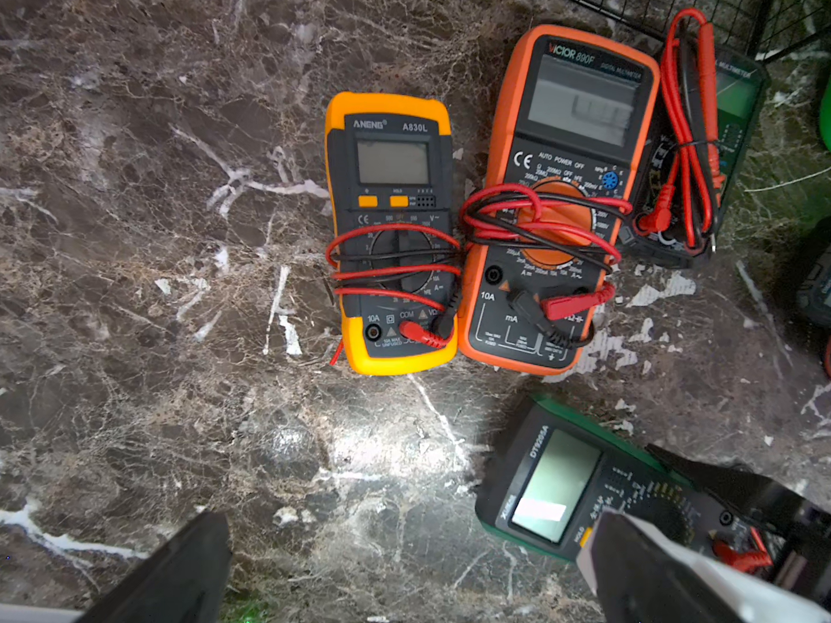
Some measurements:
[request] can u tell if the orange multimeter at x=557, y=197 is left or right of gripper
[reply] right
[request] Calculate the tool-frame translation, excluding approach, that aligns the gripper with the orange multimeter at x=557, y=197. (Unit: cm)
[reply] right 7.7 cm and up 4.8 cm
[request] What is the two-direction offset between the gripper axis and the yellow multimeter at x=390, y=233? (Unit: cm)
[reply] left 1.0 cm and up 3.1 cm
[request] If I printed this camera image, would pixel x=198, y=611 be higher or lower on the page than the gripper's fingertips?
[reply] lower
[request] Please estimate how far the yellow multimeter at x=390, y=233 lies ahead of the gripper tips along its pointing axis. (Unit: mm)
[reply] 141 mm
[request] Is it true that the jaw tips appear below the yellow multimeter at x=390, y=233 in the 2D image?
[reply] yes
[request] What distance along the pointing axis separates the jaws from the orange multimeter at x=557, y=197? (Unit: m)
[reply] 0.143 m
